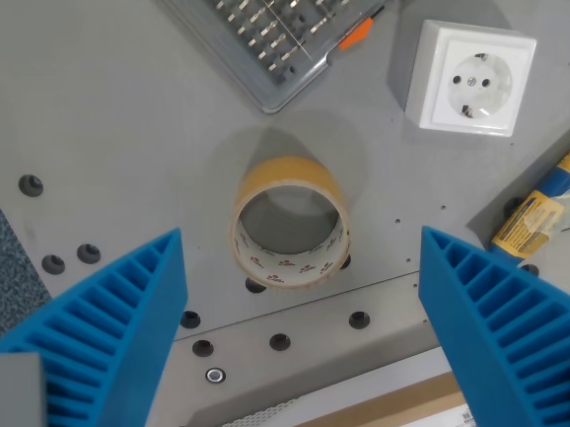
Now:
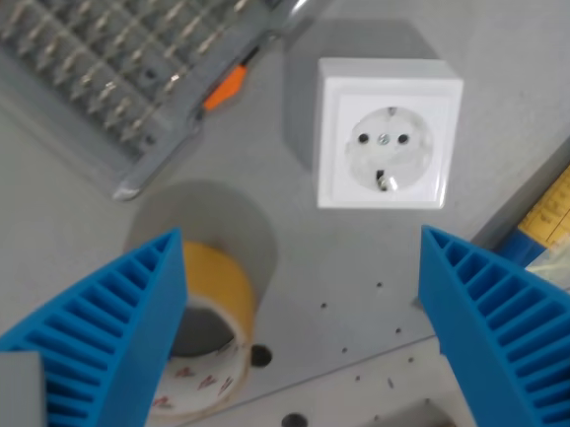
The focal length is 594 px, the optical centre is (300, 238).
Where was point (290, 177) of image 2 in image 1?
[388, 112]
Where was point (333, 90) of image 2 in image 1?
[444, 36]
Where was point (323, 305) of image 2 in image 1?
[397, 220]
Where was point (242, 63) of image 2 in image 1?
[371, 16]
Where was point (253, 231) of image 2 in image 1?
[353, 153]
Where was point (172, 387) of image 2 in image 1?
[278, 270]
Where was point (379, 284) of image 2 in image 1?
[443, 206]
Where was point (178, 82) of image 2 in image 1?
[322, 26]
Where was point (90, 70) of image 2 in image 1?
[258, 11]
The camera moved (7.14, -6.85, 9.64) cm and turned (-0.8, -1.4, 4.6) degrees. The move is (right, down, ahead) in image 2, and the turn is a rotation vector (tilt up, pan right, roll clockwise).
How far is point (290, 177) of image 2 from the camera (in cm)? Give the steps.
Same point in image 1: (388, 112)
Lens distortion: small
With the camera's turn undone = (388, 112) rotated by (0.8, 1.4, -4.6) degrees = (392, 96)
Disparity in x = 392 − 290 = 102 px
Pixels from centre = 392 − 300 = 92 px
Depth = (focal length × move right − pixels from centre × move ahead) / disparity = (594 × 7.14 − 92 × 9.64) / 102 = (4241.16 − 886.88) / 102 = 3354.28 / 102 = 32.9 cm
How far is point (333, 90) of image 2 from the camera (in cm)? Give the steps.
Same point in image 1: (444, 36)
Lens distortion: small
With the camera's turn undone = (444, 36) rotated by (0.8, 1.4, -4.6) degrees = (443, 14)
Disparity in x = 443 − 333 = 110 px
Pixels from centre = 443 − 300 = 143 px
Depth = (focal length × move right − pixels from centre × move ahead) / disparity = (594 × 7.14 − 143 × 9.64) / 110 = (4241.16 − 1378.52) / 110 = 2862.64 / 110 = 26.0 cm
